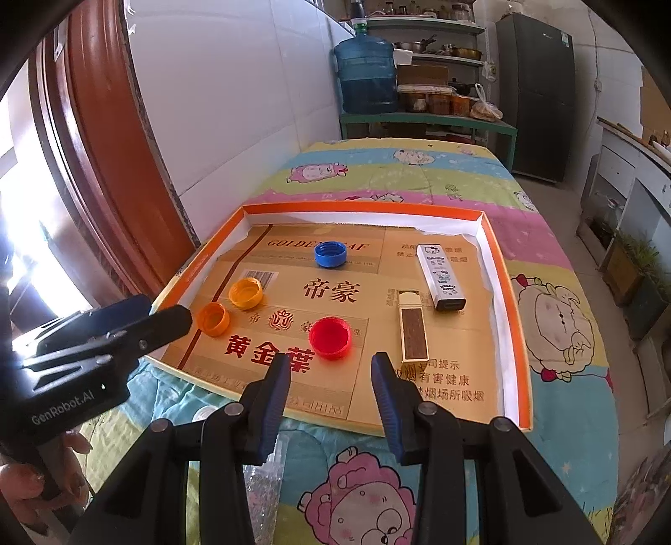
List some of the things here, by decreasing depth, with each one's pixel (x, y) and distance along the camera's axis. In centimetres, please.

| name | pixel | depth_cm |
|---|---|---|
| green table | [501, 127] | 75.8 |
| blue bottle cap | [332, 254] | 24.6 |
| orange bottle cap | [246, 293] | 22.6 |
| orange bottle cap | [214, 319] | 21.6 |
| red bottle cap | [330, 337] | 18.9 |

